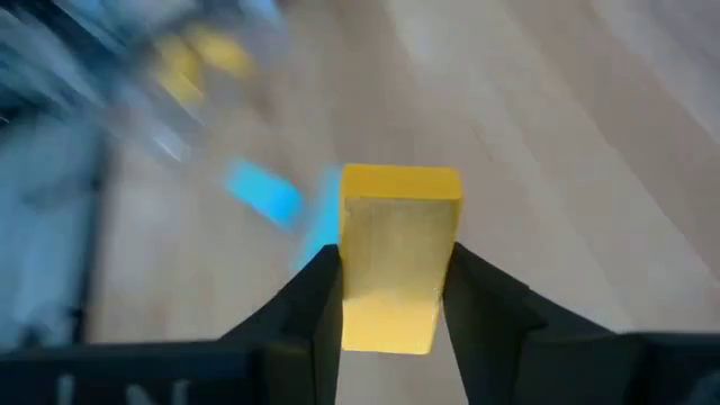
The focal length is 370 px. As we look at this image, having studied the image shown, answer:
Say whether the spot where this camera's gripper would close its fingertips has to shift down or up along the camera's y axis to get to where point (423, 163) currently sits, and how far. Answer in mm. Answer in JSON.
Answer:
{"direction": "up", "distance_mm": 48}

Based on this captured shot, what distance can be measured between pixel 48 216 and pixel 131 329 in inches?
9.61

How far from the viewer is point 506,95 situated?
29.8cm

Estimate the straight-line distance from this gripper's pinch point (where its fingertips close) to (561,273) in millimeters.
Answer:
168

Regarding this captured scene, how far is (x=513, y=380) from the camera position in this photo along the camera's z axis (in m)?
0.06

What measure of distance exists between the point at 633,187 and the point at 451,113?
0.14m

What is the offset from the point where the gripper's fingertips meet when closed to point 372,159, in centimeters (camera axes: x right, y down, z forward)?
(0.2, -5.4, 20.8)

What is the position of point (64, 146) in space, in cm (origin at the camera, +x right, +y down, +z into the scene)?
(-42.5, -7.8, 52.3)

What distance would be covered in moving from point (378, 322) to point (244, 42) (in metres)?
0.46

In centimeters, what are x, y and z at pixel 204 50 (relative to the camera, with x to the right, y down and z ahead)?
(-20.3, -19.8, 47.7)

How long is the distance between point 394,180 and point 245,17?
0.50 m

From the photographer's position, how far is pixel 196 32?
1.680ft

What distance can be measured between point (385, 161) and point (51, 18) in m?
0.47

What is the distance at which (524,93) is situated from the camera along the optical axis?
0.29m

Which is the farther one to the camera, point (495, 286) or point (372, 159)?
point (372, 159)

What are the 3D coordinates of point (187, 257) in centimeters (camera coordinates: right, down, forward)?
(-16.2, 5.4, 34.5)

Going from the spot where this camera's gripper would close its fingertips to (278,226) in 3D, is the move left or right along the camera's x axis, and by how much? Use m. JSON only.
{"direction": "left", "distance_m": 0.081}

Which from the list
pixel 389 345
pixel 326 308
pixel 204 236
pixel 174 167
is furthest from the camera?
pixel 174 167

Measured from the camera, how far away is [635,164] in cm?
23.9

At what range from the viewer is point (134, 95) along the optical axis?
0.52m

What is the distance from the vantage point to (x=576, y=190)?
0.24 m

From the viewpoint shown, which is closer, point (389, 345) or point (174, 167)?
point (389, 345)

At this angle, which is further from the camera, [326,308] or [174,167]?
[174,167]

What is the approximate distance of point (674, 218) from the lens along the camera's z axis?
0.715ft

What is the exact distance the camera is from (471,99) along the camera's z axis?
30.8cm

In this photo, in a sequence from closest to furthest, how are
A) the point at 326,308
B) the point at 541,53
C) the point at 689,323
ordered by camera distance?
the point at 326,308 → the point at 689,323 → the point at 541,53

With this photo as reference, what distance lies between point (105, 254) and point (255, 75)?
0.26 m
